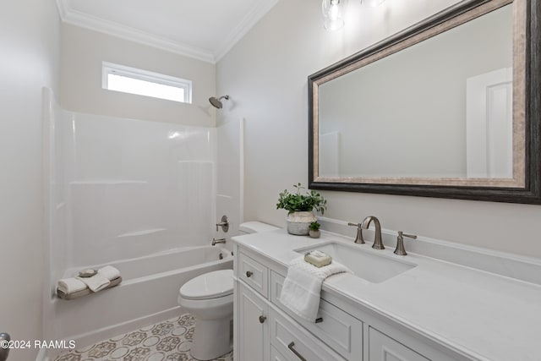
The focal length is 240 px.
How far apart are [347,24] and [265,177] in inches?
46.8

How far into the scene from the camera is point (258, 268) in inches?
45.4

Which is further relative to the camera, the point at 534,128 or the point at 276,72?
the point at 276,72

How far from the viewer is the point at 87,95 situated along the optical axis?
2270 mm

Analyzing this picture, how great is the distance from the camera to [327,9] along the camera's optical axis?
4.22 feet

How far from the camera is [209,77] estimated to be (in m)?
2.92

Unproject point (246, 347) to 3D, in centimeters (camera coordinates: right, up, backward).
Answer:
(-13, -88, -125)

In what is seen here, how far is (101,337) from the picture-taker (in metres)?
1.82

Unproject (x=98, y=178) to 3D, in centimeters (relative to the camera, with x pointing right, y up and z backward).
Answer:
(-166, 2, -229)

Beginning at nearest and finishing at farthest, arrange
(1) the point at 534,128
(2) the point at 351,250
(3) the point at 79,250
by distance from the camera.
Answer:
(1) the point at 534,128 < (2) the point at 351,250 < (3) the point at 79,250

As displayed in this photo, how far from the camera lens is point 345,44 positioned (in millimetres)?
1333

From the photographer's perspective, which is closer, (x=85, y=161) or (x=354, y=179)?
(x=354, y=179)

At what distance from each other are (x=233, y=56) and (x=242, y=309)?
7.82ft

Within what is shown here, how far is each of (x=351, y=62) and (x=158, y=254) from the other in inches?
97.6

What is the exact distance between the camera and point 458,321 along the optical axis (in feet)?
1.86

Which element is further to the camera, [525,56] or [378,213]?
[378,213]

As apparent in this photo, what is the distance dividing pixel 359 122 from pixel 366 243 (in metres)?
0.64

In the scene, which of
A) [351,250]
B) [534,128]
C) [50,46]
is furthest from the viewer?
[50,46]

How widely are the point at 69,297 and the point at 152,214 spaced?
3.27 feet

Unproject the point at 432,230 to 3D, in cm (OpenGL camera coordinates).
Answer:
(68, -21, -99)

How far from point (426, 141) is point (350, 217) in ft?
1.74

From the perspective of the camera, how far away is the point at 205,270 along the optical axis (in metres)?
2.23

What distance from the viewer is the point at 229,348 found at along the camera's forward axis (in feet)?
5.56
